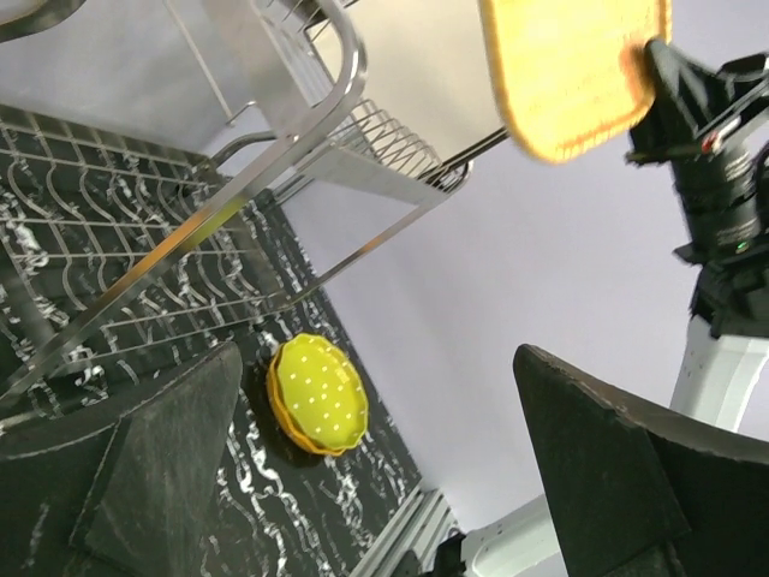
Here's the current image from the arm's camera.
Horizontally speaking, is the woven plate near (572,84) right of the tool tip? yes
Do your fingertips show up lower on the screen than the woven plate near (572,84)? yes
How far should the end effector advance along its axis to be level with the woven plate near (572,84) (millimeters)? 231 millimeters
